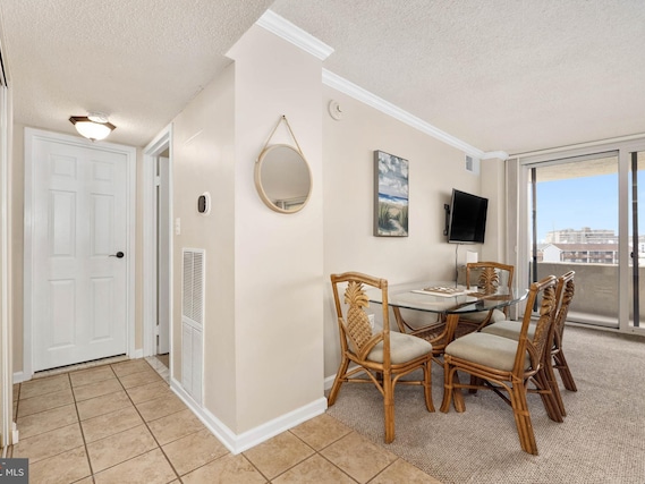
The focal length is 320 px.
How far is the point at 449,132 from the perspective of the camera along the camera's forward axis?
12.8ft

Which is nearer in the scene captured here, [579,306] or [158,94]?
[158,94]

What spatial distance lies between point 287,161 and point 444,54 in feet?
4.70

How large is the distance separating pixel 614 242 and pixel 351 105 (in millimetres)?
4041

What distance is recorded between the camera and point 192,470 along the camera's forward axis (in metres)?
1.58

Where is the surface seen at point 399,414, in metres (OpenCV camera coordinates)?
(0.50, 1.13, 2.11)

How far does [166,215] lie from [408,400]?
285cm

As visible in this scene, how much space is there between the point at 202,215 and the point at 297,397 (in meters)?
1.33

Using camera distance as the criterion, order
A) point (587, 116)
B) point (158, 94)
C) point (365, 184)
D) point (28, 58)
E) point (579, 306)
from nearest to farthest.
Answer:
point (28, 58)
point (158, 94)
point (365, 184)
point (587, 116)
point (579, 306)

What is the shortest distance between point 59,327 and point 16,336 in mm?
288

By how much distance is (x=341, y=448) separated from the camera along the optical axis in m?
1.76

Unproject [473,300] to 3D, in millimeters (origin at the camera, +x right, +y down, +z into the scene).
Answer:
(1065, 418, 2289)

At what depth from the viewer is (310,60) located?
2.11m

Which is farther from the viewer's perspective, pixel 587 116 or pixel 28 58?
pixel 587 116

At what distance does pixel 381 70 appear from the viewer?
252 centimetres

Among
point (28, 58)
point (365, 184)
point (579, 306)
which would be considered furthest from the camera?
point (579, 306)

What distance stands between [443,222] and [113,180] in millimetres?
3681

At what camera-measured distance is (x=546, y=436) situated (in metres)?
1.90

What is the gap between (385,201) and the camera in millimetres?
2997

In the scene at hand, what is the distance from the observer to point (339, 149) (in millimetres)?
2627

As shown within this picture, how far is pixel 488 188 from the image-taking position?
484cm

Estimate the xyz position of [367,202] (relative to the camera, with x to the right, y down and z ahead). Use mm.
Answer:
(403, -357, 2872)

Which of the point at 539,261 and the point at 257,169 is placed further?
the point at 539,261
